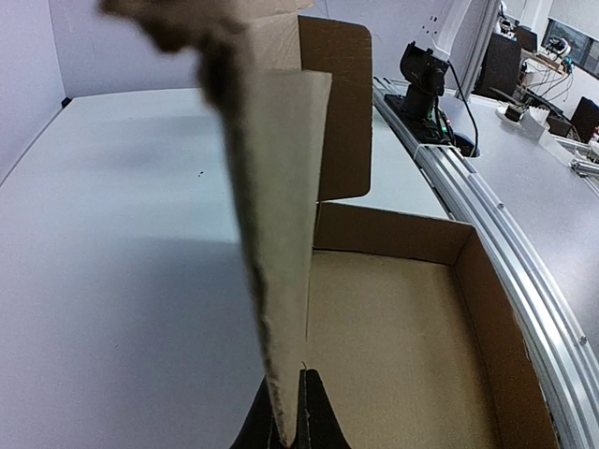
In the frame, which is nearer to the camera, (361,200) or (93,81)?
(361,200)

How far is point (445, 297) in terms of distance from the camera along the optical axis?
319 mm

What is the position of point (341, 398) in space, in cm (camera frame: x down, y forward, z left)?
(15.2, 23.8, -4.2)

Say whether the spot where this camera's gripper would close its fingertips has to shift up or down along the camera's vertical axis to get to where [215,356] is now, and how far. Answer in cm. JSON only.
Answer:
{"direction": "down", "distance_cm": 6.7}

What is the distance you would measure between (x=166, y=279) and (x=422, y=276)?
0.279 meters

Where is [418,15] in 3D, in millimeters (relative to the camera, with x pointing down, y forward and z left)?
(-492, 622, -310)

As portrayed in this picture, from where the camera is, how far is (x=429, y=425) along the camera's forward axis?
22.1 centimetres

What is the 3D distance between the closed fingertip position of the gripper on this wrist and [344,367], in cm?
19.0

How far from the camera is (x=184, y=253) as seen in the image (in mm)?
332

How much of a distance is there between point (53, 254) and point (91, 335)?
12.7cm

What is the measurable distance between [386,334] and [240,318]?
140mm

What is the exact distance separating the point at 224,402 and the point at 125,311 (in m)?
0.131

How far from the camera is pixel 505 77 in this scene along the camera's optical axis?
174.5 cm

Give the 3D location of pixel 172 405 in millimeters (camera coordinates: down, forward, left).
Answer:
(153, 220, 97)

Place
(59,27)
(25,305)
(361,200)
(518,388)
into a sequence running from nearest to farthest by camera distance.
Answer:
(518,388) → (25,305) → (361,200) → (59,27)

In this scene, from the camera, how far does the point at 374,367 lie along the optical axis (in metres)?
0.260

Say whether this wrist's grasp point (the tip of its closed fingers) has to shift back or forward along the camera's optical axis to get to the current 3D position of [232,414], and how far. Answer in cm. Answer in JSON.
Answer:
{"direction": "forward", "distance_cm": 12.8}

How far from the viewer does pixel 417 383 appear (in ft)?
0.819

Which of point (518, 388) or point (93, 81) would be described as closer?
point (518, 388)

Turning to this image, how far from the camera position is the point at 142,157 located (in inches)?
17.72

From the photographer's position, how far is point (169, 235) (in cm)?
34.8

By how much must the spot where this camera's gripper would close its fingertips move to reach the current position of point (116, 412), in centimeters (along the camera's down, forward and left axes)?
(10.9, 11.1, 14.5)

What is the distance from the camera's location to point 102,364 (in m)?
0.232

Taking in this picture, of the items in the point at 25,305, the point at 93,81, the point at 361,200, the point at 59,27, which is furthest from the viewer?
the point at 93,81

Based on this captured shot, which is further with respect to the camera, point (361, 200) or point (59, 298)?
point (361, 200)

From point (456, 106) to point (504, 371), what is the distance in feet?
2.269

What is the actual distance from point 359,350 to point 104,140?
50.8cm
